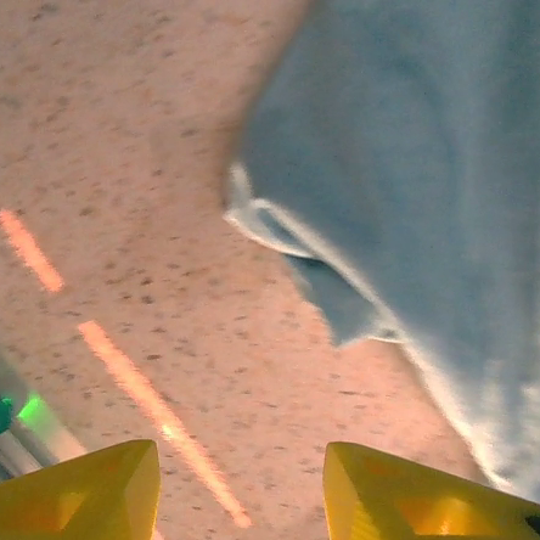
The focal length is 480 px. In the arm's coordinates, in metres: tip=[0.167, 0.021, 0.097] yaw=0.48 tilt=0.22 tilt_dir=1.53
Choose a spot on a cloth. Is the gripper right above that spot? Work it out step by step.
Cloth: at (431, 161)
Where the gripper would land: (215, 314)
Error right in the picture ~ 0.079 m
Error up in the picture ~ 0.057 m
Picture right, in the arm's axes = (cos(yaw), sin(yaw)) = (cos(0.48), sin(0.48)) = (0.887, 0.462)
Picture up, in the arm's axes = (-sin(yaw), cos(yaw)) = (-0.462, 0.887)
Move = error right * picture right + error up * picture up = 0.079 * (0.887, 0.462) + 0.057 * (-0.462, 0.887) = (0.044, 0.087) m
New position = tip + move = (0.167, 0.021) + (0.044, 0.087) = (0.211, 0.108) m
Distance to move = sqrt(0.044**2 + 0.087**2) = 0.097 m
Lined up (within 0.02 m)? 0.097 >= 0.02, so no
